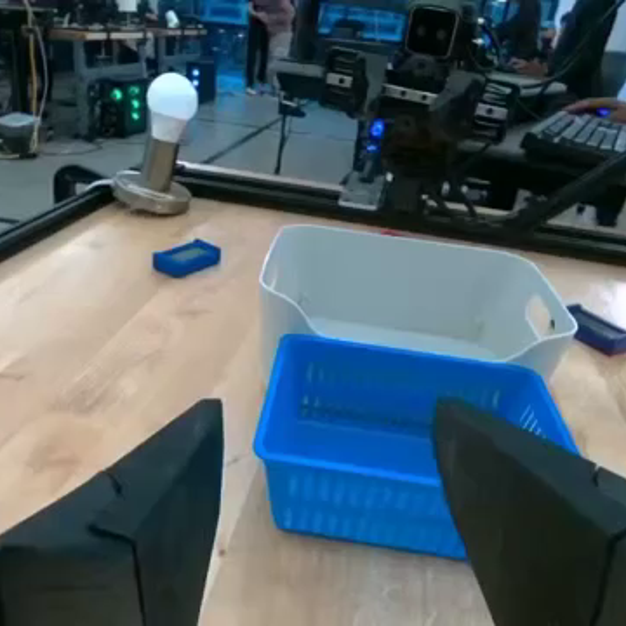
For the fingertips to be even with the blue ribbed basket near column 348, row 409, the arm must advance 210 mm.
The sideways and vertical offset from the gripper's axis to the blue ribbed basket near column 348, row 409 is 35 mm to the right and 115 mm down.
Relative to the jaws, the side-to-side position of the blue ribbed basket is 35 mm to the right.
